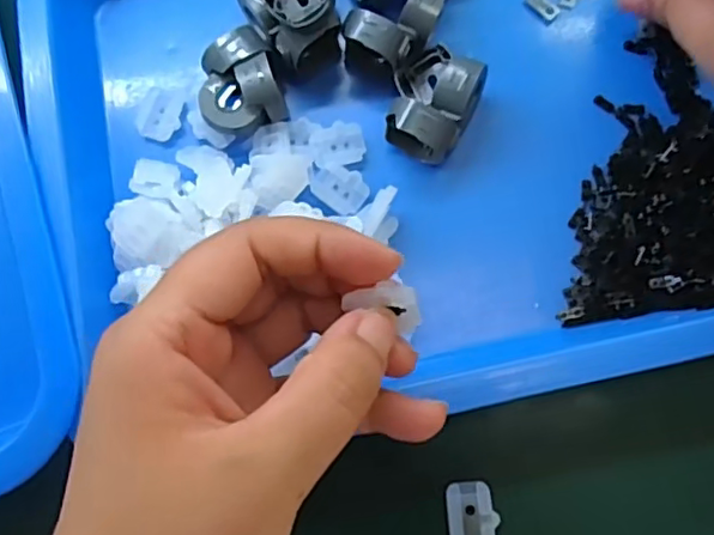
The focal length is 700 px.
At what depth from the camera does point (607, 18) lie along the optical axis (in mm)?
294

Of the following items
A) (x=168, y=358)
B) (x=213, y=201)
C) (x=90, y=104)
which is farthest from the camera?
(x=90, y=104)

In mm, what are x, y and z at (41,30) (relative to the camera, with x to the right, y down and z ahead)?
(-125, -94, 273)

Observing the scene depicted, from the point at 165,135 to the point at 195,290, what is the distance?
5.05 inches

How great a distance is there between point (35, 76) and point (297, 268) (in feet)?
0.51

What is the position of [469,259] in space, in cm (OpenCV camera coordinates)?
(4.4, -0.4, 27.7)

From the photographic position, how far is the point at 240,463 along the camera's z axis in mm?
167

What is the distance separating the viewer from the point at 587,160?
0.28m

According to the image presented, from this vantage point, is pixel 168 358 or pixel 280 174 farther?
pixel 280 174

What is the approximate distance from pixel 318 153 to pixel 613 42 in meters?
0.14

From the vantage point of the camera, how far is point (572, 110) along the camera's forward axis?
0.29 meters

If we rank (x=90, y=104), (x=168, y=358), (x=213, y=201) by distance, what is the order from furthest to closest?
(x=90, y=104)
(x=213, y=201)
(x=168, y=358)

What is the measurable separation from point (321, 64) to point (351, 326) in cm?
14.6

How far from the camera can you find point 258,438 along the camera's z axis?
16.8 centimetres

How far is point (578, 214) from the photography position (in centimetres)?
27.7

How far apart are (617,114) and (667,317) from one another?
0.285ft

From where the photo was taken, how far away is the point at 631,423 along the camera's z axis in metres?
0.28

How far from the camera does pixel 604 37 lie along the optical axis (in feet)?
0.96

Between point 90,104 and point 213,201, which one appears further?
point 90,104

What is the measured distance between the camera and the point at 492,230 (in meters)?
0.28

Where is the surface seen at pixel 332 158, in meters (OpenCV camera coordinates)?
(-0.010, -0.044, 0.280)

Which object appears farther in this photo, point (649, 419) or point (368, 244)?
point (649, 419)

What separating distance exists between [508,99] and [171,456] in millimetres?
196
